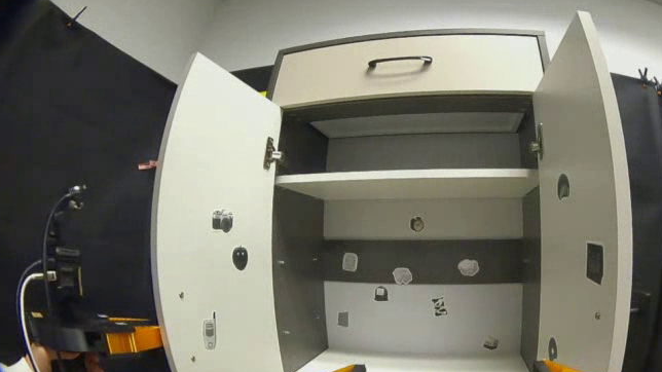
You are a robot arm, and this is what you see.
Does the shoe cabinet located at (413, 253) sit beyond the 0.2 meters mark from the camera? Yes
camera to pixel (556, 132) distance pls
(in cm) About 11.0 centimeters
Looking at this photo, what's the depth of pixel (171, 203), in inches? About 4.7 inches
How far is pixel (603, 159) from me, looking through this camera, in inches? About 2.6 inches
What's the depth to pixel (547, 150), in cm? About 12.4 centimeters
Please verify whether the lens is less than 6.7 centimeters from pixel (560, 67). No
